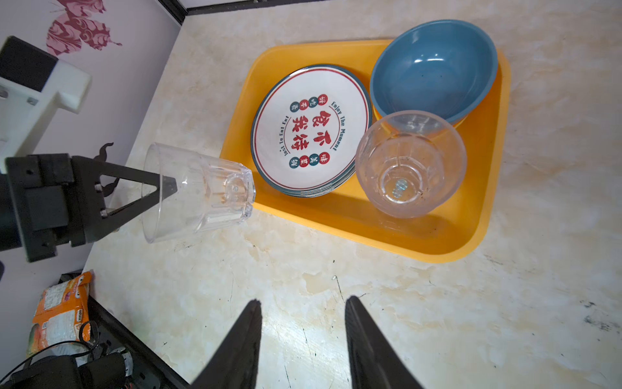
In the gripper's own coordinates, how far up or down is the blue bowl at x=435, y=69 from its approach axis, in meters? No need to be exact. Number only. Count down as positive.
-0.09

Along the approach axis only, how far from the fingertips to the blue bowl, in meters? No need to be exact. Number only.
0.23

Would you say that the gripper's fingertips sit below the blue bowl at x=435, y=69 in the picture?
yes

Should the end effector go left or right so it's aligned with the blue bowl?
right

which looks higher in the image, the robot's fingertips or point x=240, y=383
the robot's fingertips

